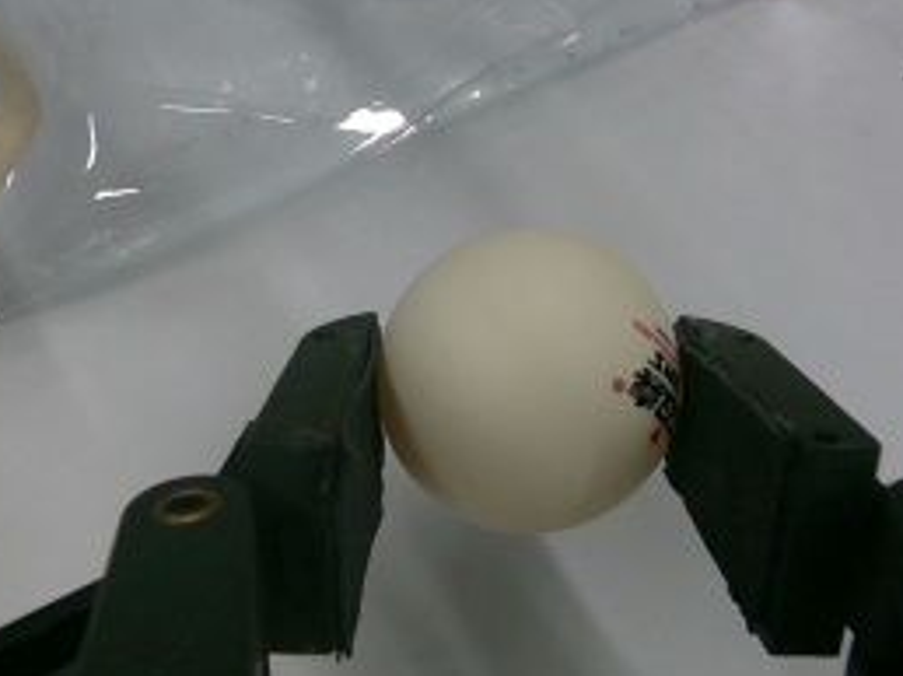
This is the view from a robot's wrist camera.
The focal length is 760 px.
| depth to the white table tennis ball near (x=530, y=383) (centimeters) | 7.5 |
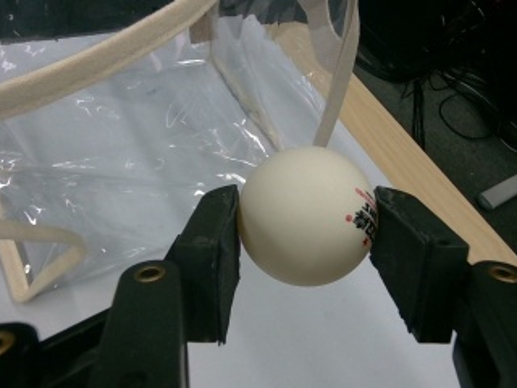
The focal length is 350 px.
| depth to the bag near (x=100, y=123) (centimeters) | 32.8 |
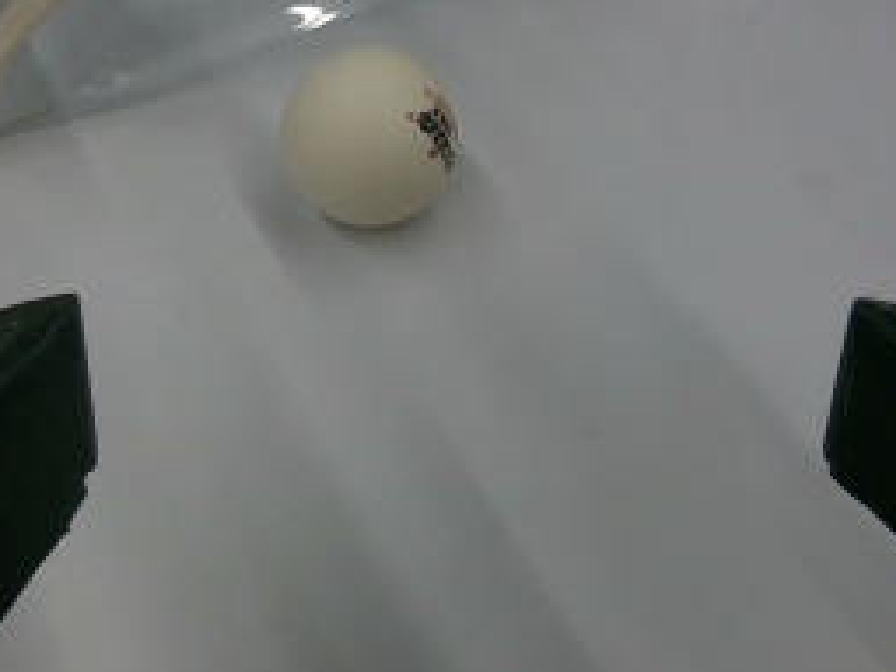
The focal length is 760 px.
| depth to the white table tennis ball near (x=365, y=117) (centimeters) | 15.6 |
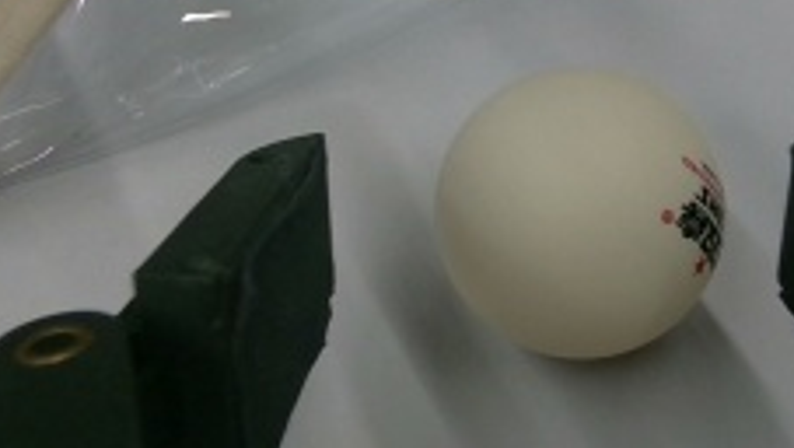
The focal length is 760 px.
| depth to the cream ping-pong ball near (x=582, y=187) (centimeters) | 9.1 |
